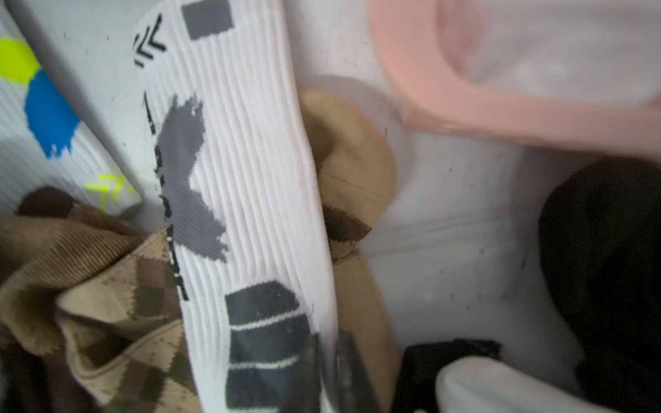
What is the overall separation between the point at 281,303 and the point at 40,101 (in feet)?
0.522

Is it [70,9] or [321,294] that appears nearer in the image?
[321,294]

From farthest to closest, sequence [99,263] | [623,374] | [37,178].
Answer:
[37,178] > [99,263] > [623,374]

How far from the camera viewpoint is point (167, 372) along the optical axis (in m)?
0.118

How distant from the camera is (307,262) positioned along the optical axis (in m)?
0.103

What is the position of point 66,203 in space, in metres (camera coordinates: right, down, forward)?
(-0.137, -0.002, 0.133)

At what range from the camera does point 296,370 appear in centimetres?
7.5

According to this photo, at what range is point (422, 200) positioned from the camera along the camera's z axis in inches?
4.84

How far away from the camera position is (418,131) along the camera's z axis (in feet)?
0.390

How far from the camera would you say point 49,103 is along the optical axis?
0.132 meters

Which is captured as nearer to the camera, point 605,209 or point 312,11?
point 605,209

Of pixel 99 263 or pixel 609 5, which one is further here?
pixel 99 263

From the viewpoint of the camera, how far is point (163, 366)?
118 millimetres

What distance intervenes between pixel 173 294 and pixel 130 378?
3.3 cm

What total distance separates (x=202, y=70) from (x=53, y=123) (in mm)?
92

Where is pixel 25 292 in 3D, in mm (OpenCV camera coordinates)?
(-125, 33, 105)

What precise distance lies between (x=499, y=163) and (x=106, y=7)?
0.695ft

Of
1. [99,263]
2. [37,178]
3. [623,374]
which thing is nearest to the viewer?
[623,374]

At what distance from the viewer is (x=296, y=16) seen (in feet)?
0.395

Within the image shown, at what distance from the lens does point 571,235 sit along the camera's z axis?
9.7 cm

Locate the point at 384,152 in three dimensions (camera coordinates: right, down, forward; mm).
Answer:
(23, -21, 108)

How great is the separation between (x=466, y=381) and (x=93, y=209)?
0.618ft

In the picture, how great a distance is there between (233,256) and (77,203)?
0.098 metres
